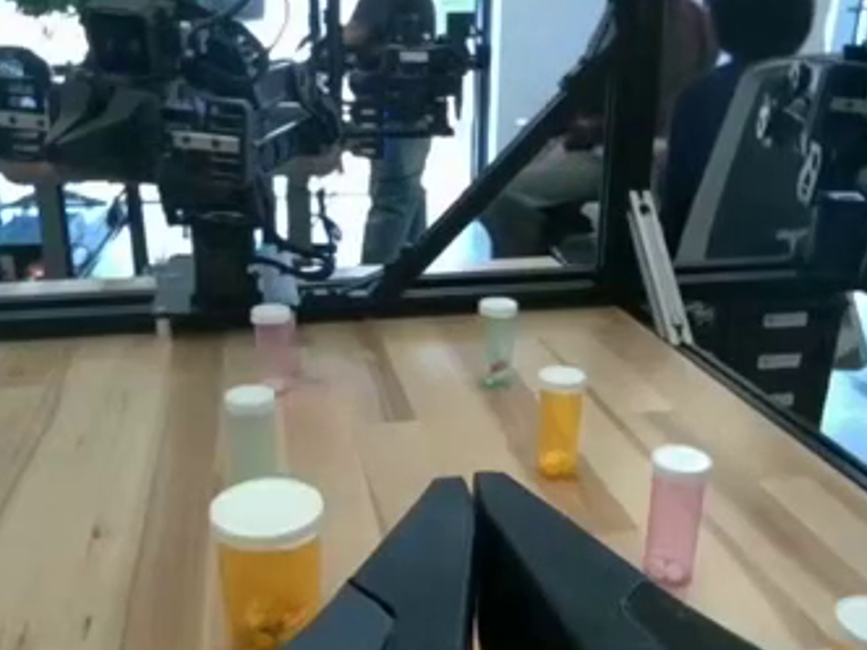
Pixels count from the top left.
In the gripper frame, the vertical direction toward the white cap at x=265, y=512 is down.
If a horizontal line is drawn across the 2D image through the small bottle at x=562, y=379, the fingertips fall below it.
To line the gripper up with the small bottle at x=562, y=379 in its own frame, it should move 3.5 in to the right and 4.6 in down.
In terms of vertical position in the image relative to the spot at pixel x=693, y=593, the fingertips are further up.
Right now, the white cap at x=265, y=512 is 9.2 in from the gripper tips.
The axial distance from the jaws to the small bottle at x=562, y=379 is 14.0 in.
